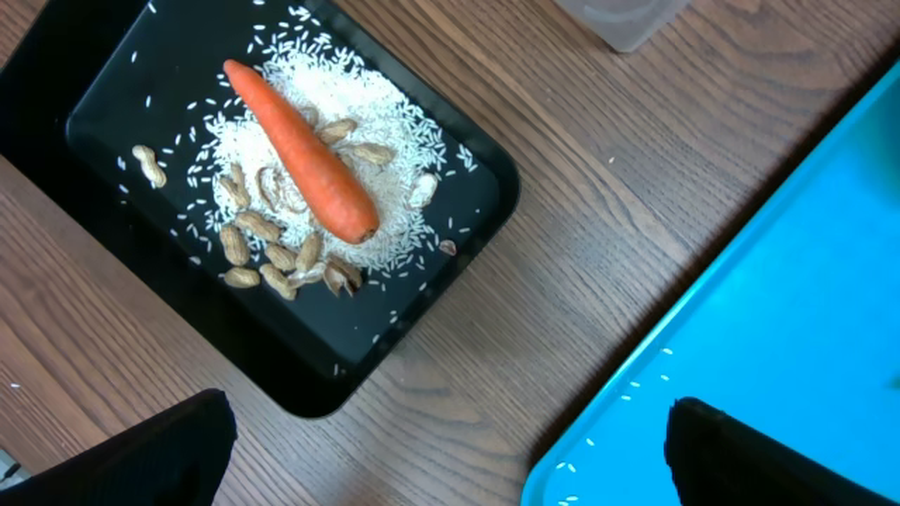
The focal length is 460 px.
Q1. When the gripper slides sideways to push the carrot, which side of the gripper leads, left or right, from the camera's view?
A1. left

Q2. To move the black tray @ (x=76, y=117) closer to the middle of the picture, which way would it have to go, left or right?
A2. right

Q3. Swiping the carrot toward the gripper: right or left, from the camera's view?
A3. right

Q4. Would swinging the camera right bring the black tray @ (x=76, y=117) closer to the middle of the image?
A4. no

